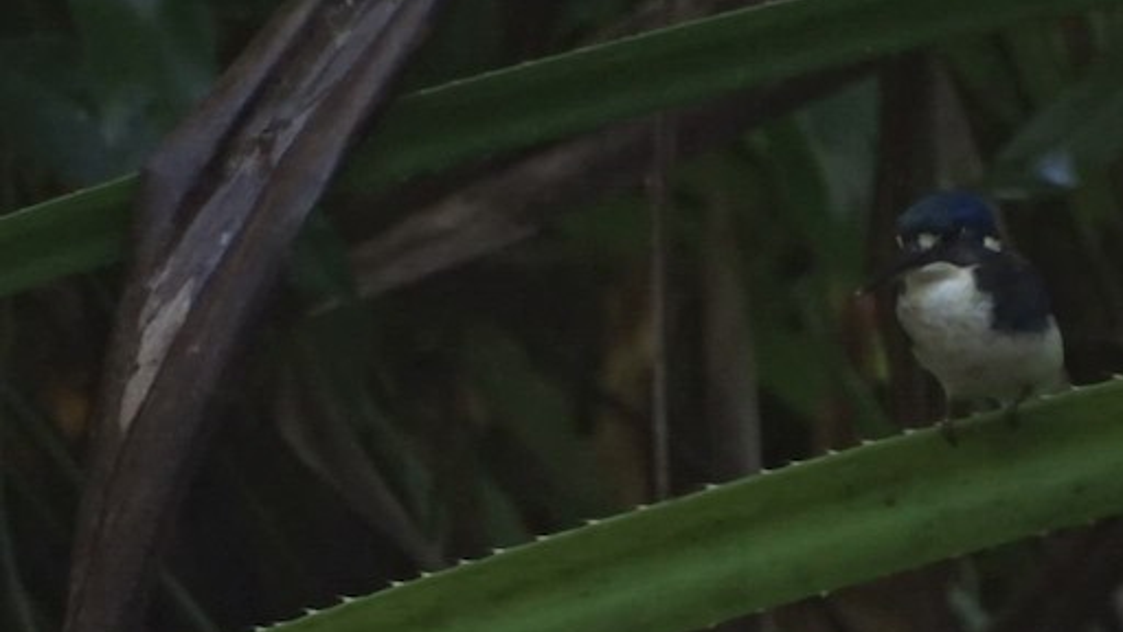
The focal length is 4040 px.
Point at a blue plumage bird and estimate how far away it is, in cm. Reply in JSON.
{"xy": [972, 306], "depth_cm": 134.8}
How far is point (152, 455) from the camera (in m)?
1.101
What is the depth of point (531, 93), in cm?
117.8
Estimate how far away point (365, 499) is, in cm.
159.7
